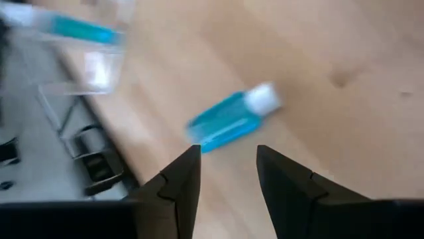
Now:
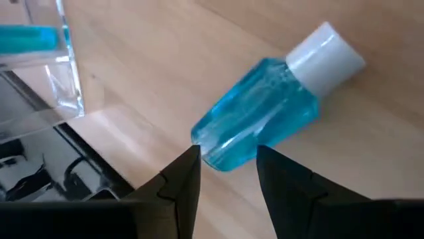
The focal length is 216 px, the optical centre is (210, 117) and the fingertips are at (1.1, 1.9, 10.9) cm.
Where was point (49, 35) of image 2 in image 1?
[104, 33]
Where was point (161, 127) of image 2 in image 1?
[165, 117]
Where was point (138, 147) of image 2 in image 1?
[144, 128]
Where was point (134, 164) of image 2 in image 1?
[136, 141]
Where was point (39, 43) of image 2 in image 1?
[93, 35]
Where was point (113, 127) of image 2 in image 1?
[130, 110]
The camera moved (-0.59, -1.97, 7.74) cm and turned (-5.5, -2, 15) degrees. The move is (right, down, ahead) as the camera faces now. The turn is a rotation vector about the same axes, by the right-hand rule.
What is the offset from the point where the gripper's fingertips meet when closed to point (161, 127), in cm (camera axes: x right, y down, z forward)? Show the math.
In image 1: (165, 117)
Lens distortion: small
With the camera's turn undone = (165, 117) rotated by (5.5, 2, -15) degrees = (171, 107)
Parallax in y = 107 - 127 = -20 px
Pixels from centre = 107 - 117 = -10 px
Depth = (focal length * move down - pixels from centre * move ahead) / parallax = (216 * (-1.97) - (-10) * 7.74) / (-20) = (-425.52 - (-77.4)) / (-20) = -348.12 / (-20) = 17.4 cm
Right of the camera = (x - centre x) * depth / focal length = (161 - 210) * 17.4 / 216 = -3.9 cm
Down from the camera = (y - centre y) * depth / focal length = (127 - 117) * 17.4 / 216 = 0.8 cm
Offset = (right, down, depth) - fingertips = (-3.9, 0.8, 17.4) - (1.1, 1.9, 10.9) = (-5.0, -1.1, 6.5) cm
Is that point where the fingertips would close? no
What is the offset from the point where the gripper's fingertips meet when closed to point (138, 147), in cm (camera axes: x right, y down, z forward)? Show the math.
In image 1: (144, 128)
Lens distortion: small
With the camera's turn undone = (144, 128) rotated by (5.5, 2, -15) degrees = (155, 123)
Parallax in y = 123 - 147 = -24 px
Pixels from centre = 123 - 117 = 6 px
Depth = (focal length * move down - pixels from centre * move ahead) / parallax = (216 * (-1.97) - 6 * 7.74) / (-24) = (-425.52 - 46.44) / (-24) = -471.96 / (-24) = 19.7 cm
Right of the camera = (x - centre x) * depth / focal length = (138 - 210) * 19.7 / 216 = -6.6 cm
Down from the camera = (y - centre y) * depth / focal length = (147 - 117) * 19.7 / 216 = 2.7 cm
Offset = (right, down, depth) - fingertips = (-6.6, 2.7, 19.7) - (1.1, 1.9, 10.9) = (-7.7, 0.8, 8.8) cm
Is that point where the fingertips would close? no
